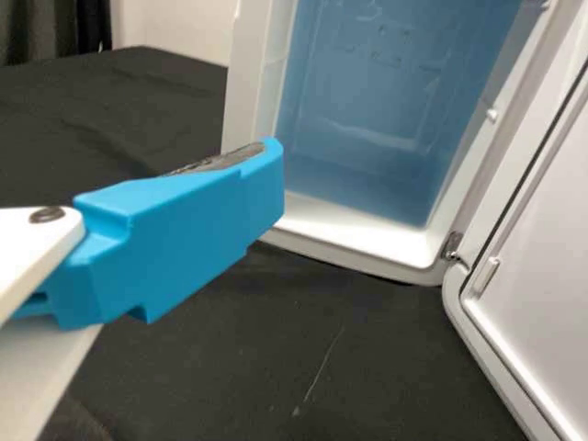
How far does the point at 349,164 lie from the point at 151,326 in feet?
1.231

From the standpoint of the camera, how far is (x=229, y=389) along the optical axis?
0.978ft

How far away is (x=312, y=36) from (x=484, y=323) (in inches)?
15.60

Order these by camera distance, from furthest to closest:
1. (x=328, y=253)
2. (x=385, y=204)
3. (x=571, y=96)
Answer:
(x=385, y=204)
(x=328, y=253)
(x=571, y=96)

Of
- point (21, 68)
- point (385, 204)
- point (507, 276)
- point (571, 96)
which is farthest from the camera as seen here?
point (21, 68)

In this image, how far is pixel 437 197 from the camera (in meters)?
0.464

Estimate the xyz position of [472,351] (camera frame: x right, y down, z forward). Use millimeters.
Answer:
(164, 117, 363)

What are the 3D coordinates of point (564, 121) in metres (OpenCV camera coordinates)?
(0.194, -0.070, 0.286)

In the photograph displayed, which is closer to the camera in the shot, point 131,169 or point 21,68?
point 131,169

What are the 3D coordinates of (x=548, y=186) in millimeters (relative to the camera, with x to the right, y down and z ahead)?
(193, -26, 302)

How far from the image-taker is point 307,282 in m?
0.411

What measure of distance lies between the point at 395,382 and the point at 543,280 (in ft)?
0.451

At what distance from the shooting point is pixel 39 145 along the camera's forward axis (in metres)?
0.557

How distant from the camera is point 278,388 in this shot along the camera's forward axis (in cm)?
30.6

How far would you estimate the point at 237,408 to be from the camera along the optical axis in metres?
0.287

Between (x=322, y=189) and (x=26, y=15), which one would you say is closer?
(x=322, y=189)

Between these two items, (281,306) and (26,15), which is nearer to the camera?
(281,306)

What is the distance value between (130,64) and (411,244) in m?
0.812

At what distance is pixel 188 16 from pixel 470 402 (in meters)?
1.129

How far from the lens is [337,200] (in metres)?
0.508

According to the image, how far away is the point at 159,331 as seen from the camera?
0.331m

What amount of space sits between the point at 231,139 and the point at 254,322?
17.8cm

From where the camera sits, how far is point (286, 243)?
44.4cm
